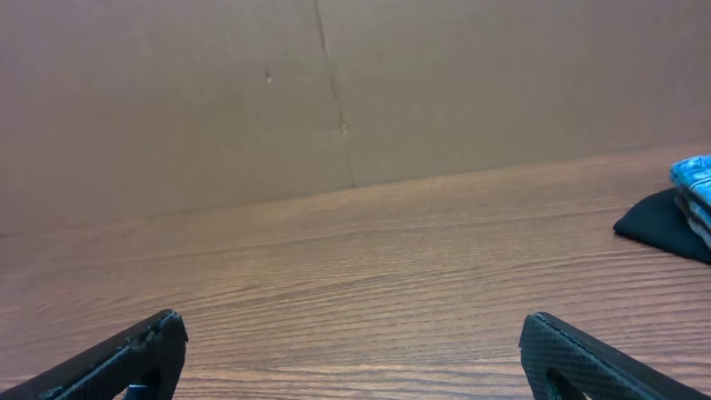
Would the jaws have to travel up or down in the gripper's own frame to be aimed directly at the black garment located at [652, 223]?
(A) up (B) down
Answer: B
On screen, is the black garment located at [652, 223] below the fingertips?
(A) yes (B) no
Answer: B
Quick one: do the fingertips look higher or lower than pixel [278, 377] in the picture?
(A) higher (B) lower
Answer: A
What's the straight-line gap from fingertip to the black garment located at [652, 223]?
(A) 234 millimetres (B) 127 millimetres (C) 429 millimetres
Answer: C
